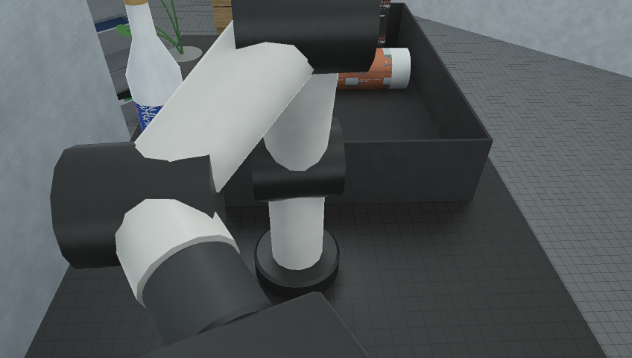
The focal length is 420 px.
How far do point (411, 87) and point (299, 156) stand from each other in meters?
0.65

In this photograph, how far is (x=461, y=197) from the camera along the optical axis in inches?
26.99

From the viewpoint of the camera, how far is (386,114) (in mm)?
884

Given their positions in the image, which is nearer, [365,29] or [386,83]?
[365,29]

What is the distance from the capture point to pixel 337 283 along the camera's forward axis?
56.5 centimetres

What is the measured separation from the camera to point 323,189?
0.44 m

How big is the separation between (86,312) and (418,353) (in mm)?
406

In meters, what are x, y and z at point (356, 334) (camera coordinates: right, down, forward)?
(0.049, 0.186, 0.509)

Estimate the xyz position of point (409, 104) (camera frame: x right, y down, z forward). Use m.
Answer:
(0.202, -0.160, 0.916)

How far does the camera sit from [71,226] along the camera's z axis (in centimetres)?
25.5

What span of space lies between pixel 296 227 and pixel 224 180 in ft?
0.66

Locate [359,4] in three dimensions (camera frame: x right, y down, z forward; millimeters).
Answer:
(28, -111, 268)

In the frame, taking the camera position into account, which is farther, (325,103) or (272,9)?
(325,103)

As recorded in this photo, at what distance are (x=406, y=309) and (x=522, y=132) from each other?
1.91 metres

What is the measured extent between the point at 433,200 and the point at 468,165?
0.268 ft

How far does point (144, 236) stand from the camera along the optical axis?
0.25 meters

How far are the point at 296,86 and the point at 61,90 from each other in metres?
0.93

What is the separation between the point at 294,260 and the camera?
525 millimetres

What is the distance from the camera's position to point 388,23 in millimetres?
1097

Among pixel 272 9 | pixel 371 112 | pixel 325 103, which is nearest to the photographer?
pixel 272 9

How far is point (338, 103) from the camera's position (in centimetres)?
91.5

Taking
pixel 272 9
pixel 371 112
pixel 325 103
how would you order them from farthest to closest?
pixel 371 112
pixel 325 103
pixel 272 9
